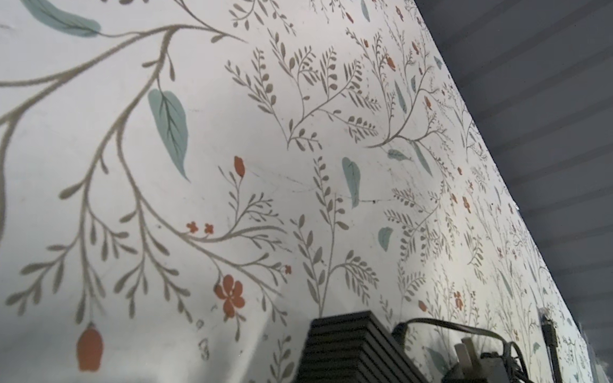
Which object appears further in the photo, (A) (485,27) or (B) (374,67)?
(A) (485,27)

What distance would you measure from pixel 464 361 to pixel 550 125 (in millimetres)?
451

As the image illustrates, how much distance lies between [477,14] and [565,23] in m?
0.101

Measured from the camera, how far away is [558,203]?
1.932 ft

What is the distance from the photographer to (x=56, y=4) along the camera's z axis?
109mm

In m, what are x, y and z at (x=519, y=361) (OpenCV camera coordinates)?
(0.178, 0.136, 0.316)

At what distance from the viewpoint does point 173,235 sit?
111 millimetres

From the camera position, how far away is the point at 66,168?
3.65 inches

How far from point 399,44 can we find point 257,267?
327 millimetres

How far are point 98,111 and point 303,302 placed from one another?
0.100 m

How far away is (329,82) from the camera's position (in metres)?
0.239

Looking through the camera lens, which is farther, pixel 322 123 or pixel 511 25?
pixel 511 25

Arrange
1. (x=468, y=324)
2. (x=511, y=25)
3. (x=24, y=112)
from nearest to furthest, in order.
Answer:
(x=24, y=112) → (x=468, y=324) → (x=511, y=25)

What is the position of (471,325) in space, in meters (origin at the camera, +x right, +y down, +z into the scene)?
(0.123, 0.096, 0.280)

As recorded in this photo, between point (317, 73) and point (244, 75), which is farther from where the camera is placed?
point (317, 73)

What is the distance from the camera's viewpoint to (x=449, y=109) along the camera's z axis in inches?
18.02

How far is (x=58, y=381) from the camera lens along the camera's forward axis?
0.074 meters

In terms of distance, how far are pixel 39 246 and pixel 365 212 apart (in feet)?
0.547

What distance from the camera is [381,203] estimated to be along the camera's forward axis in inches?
9.29

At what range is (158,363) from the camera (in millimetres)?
92

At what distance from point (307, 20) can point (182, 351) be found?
21.1 cm

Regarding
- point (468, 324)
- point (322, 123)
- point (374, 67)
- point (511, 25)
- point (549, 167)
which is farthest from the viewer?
point (549, 167)

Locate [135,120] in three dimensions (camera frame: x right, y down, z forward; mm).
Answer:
(-57, -22, 116)
